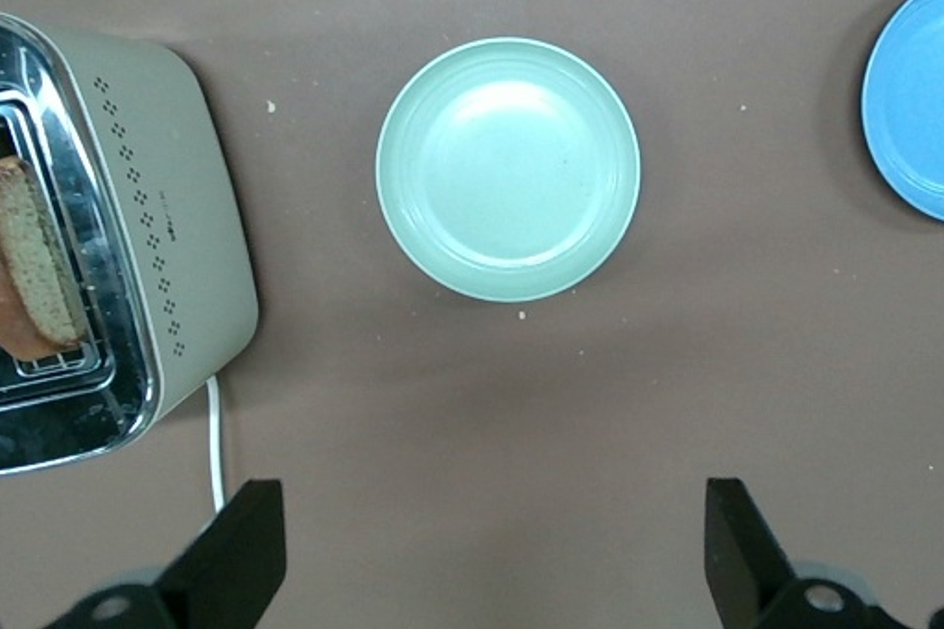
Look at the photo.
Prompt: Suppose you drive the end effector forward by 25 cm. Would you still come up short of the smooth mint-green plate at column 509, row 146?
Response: yes

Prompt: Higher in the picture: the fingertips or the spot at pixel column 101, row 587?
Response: the fingertips

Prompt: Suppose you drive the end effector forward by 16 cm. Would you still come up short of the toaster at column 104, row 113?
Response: yes

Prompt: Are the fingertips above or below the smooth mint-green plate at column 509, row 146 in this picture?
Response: below

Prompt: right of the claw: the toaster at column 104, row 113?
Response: no

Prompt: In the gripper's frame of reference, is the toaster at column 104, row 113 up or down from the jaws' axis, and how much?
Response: up 10.3 cm

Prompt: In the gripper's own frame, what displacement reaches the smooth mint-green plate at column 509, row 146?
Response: left 1.5 cm, up 8.7 cm and forward 39.7 cm

